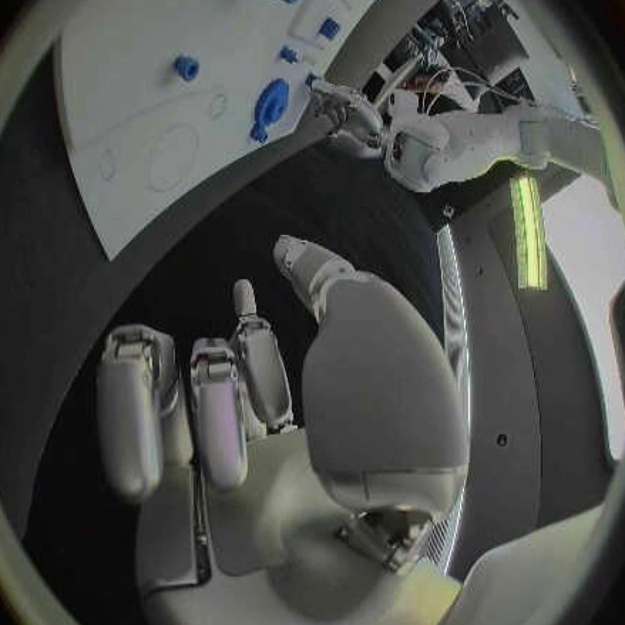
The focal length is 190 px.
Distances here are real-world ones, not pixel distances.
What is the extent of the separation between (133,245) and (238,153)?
0.577 ft

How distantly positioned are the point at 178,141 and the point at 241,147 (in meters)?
0.125

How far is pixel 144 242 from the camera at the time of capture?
16.9 centimetres

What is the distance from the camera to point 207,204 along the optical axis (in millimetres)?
263

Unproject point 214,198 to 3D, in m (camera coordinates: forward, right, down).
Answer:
(0.273, -0.161, -0.154)

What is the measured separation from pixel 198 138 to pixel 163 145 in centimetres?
4.6

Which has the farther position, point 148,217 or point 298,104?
point 298,104

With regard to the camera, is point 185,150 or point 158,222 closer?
point 185,150

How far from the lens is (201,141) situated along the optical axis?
0.150 meters

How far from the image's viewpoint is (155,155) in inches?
4.26

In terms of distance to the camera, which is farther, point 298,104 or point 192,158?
point 298,104

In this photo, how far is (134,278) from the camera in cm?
18.0

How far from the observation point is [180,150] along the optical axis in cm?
13.1

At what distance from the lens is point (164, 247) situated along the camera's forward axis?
0.707ft

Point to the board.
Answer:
(133, 79)

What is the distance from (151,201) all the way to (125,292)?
0.114m

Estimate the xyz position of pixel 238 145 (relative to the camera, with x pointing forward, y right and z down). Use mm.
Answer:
(218, -100, -189)

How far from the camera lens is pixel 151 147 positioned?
9.8 centimetres
